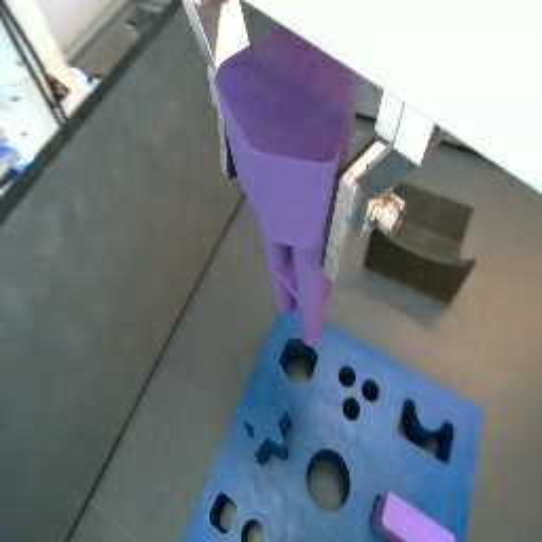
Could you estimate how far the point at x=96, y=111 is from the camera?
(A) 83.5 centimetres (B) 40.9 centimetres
(B) 40.9 centimetres

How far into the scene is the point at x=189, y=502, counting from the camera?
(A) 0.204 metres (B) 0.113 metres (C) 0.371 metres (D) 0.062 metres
(C) 0.371 metres

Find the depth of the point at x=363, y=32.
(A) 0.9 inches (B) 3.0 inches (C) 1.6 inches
(B) 3.0 inches

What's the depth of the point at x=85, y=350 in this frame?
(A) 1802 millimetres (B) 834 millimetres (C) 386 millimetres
(C) 386 millimetres

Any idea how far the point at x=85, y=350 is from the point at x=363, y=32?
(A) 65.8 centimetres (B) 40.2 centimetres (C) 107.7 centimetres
(B) 40.2 centimetres

